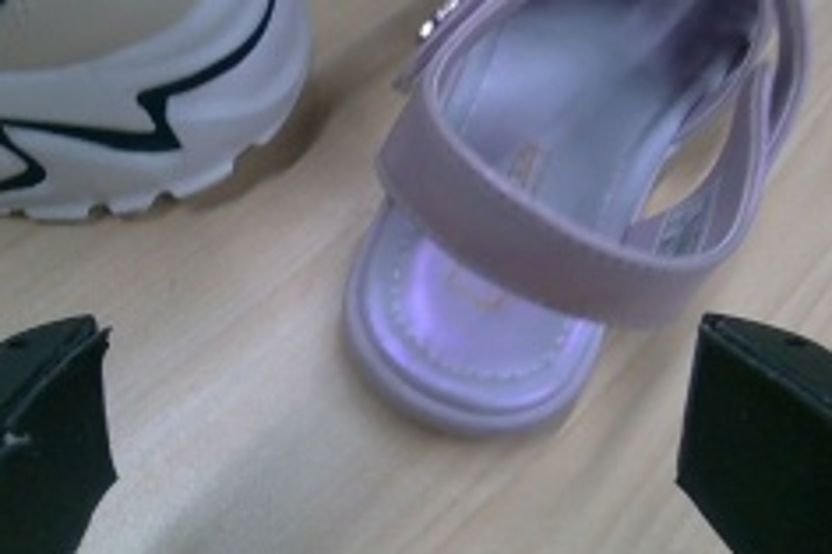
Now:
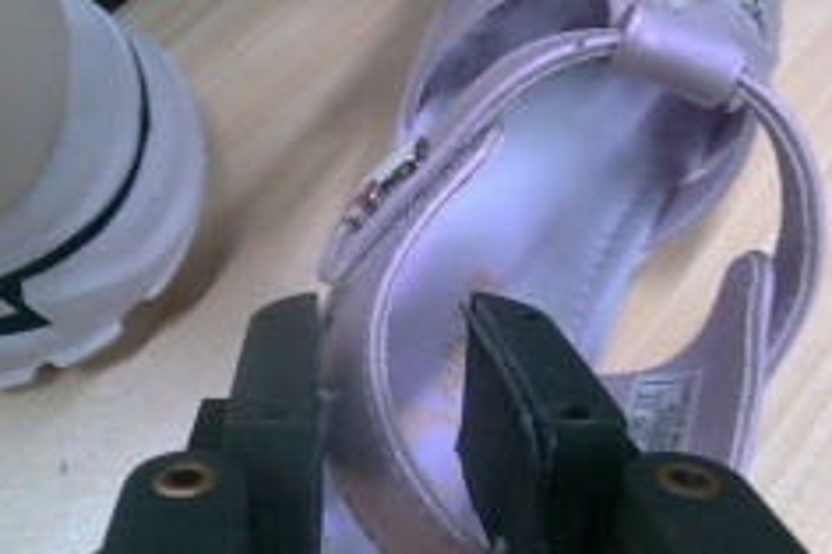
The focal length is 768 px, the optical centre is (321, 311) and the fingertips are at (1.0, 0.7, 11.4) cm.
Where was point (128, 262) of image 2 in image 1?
[250, 102]
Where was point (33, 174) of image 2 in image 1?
out of view
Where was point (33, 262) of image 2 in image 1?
[180, 80]
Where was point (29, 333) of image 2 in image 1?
[161, 155]
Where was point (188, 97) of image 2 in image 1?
out of view
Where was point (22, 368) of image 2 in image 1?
[145, 194]
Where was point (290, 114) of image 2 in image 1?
[370, 29]
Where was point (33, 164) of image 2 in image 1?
out of view
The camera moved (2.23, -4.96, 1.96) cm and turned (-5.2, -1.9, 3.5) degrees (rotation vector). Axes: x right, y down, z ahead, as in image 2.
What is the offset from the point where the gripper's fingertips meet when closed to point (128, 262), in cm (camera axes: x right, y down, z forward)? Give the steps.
Match in image 1: (250, 102)
Lens distortion: small
With the camera's turn undone = (250, 102) rotated by (5.2, 1.9, -3.5) degrees = (259, 30)
Parallax in y = 30 - 262 = -232 px
Pixels from centre = 30 - 311 = -281 px
Depth = (focal length * move down - pixels from centre * move ahead) / parallax = (768 * (-4.96) - (-281) * 1.96) / (-232) = (-3809.28 - (-550.76)) / (-232) = -3258.52 / (-232) = 14.0 cm
Right of the camera = (x - centre x) * depth / focal length = (128 - 321) * 14.0 / 768 = -3.5 cm
Down from the camera = (y - centre y) * depth / focal length = (262 - 311) * 14.0 / 768 = -0.9 cm
Offset = (right, down, depth) - fingertips = (-3.5, -0.9, 14.0) - (1.0, 0.7, 11.4) = (-4.5, -1.6, 2.6) cm
Between the fingers? no
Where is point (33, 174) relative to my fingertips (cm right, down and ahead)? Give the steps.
Match in image 1: out of view, so can't triangulate
Depth: about 12.0 cm
Right of the camera = (x - centre x) * depth / focal length = (33 - 321) * 12.0 / 768 = -4.5 cm
Down from the camera = (y - centre y) * depth / focal length = (174 - 311) * 12.0 / 768 = -2.1 cm
Offset = (right, down, depth) - fingertips = (-4.5, -2.1, 12.0) - (1.0, 0.7, 11.4) = (-5.5, -2.8, 0.6) cm
Between the fingers? no
